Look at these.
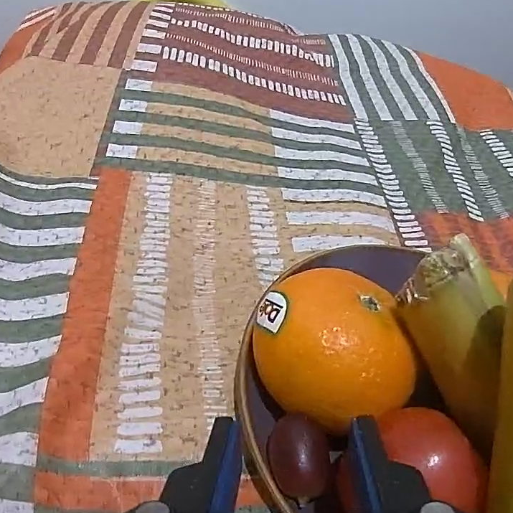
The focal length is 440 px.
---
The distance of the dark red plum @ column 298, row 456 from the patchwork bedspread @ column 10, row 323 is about 5.3 inches.
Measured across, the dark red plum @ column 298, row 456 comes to 0.8 inches.
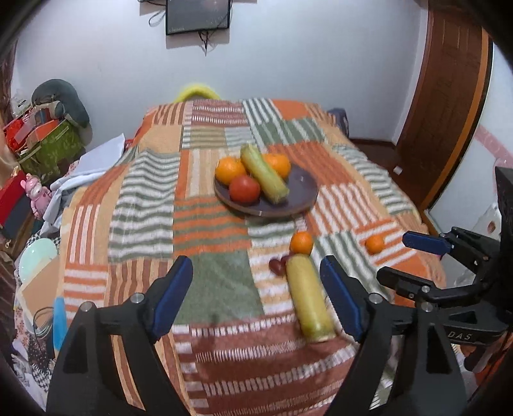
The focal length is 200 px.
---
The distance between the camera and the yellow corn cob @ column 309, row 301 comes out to 7.6 inches.
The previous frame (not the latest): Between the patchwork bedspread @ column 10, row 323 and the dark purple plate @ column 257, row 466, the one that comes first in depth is the dark purple plate.
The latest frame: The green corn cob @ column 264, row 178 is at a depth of 12.4 inches.
